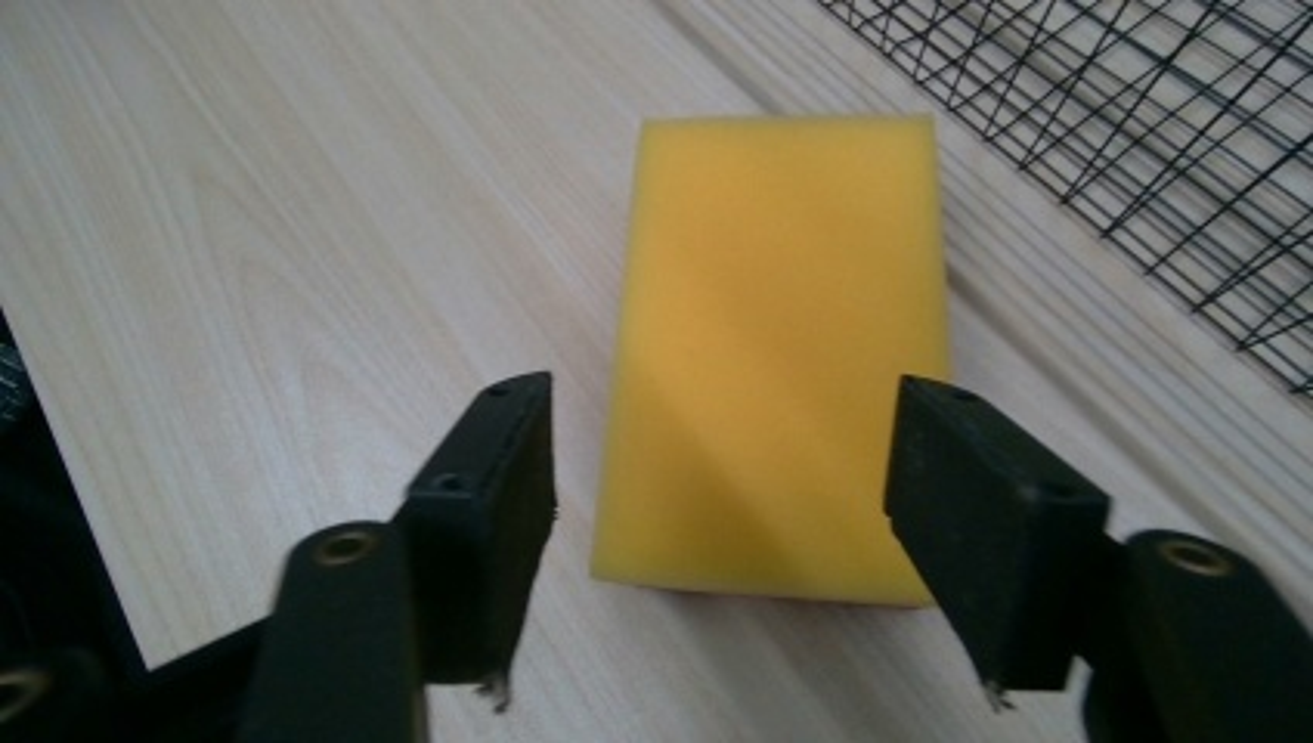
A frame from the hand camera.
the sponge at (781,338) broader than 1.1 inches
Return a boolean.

true

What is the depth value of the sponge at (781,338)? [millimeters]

approx. 140 millimeters

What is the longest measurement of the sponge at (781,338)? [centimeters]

approx. 10.5 centimeters

